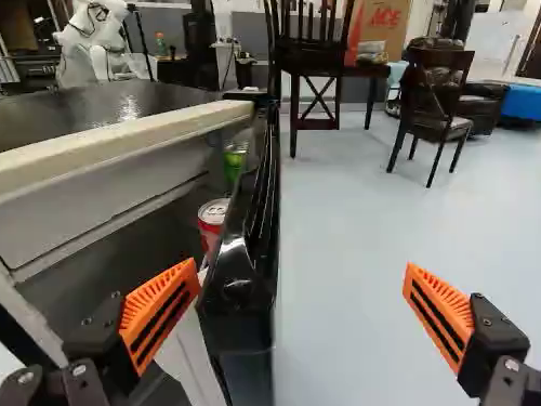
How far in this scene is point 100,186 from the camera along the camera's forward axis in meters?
0.396

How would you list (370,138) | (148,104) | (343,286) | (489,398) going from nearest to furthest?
(489,398)
(148,104)
(343,286)
(370,138)

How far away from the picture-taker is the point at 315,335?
889 mm

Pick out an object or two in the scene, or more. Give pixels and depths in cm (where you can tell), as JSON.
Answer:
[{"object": "fridge", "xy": [100, 151], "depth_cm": 31.2}, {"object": "red can", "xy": [214, 217]}]

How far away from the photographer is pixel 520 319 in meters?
0.899

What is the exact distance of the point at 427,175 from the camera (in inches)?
78.91

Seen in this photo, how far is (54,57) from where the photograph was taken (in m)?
4.626

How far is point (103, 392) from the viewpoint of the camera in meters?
0.096

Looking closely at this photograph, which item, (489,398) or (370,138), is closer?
(489,398)

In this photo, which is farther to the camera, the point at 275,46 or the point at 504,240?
the point at 275,46

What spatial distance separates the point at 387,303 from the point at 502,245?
0.871 metres

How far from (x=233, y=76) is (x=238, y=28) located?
5.120ft

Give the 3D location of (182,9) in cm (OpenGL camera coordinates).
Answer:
(-94.0, 210.2, -297.8)

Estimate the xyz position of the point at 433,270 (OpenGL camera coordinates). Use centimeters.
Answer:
(78.0, -32.2, -113.9)

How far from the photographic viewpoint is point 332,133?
2973 mm

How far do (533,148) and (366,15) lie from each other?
2.396m

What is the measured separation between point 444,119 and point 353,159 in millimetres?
806

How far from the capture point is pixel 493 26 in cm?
496.4
